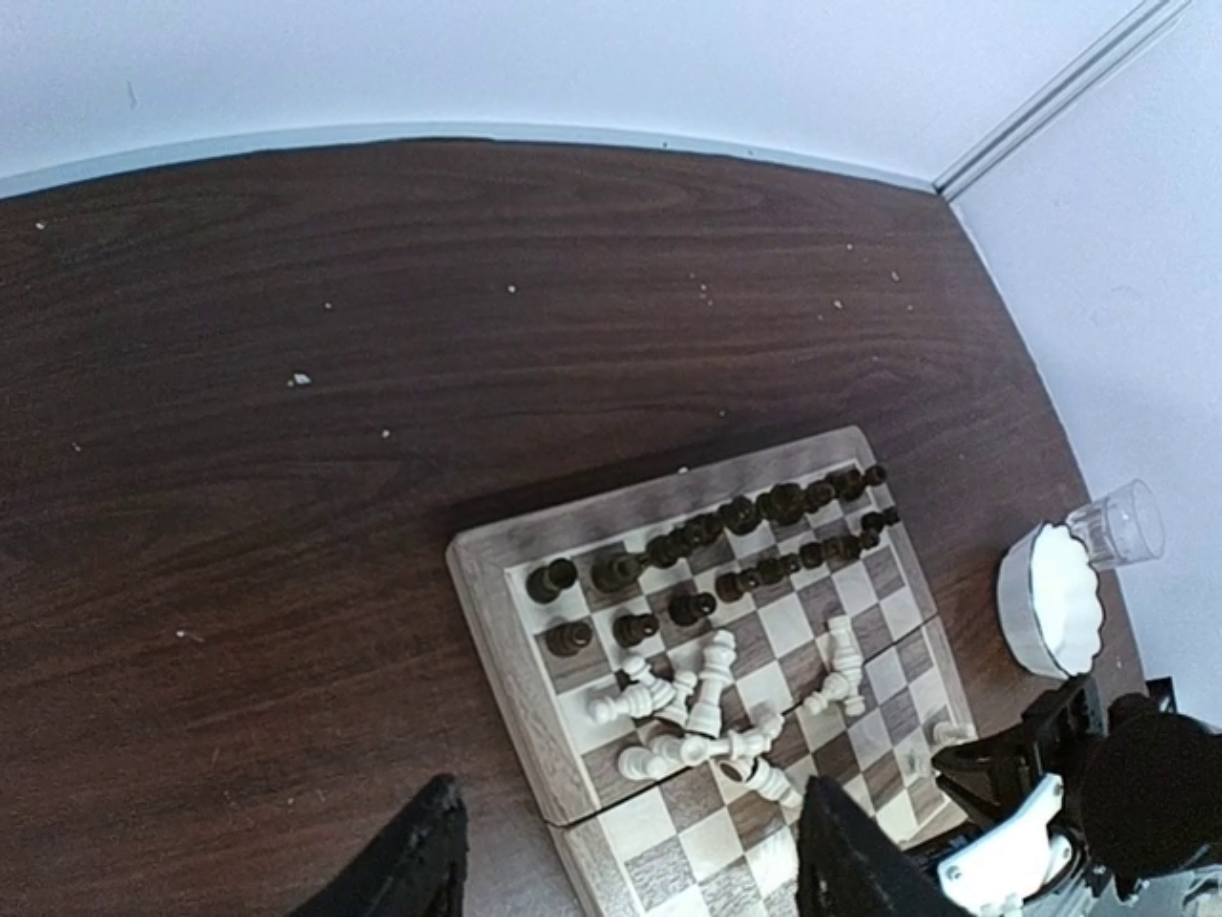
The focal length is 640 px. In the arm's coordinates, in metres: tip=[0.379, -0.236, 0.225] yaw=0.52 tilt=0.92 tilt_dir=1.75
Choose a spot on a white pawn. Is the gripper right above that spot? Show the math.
White pawn: pixel (718, 654)
Going straight down, the gripper lands at: (447, 761)
Gap right in the image ≈ 0.122 m
Gap up in the image ≈ 0.057 m
Image right, in the arm's axes = (cos(yaw), sin(yaw)) = (cos(0.52), sin(0.52)) = (0.868, 0.497)
Image up, in the arm's axes = (-sin(yaw), cos(yaw)) = (-0.497, 0.868)
Move = gap right · image right + gap up · image up = 0.122 · (0.868, 0.497) + 0.057 · (-0.497, 0.868) = (0.078, 0.110) m
Target = tip + move = (0.379, -0.236) + (0.078, 0.110) = (0.457, -0.126) m
Length of the move = √(0.078² + 0.110²) = 0.135 m
Lined up (within 0.02 m)? 0.135 ≥ 0.02, so no
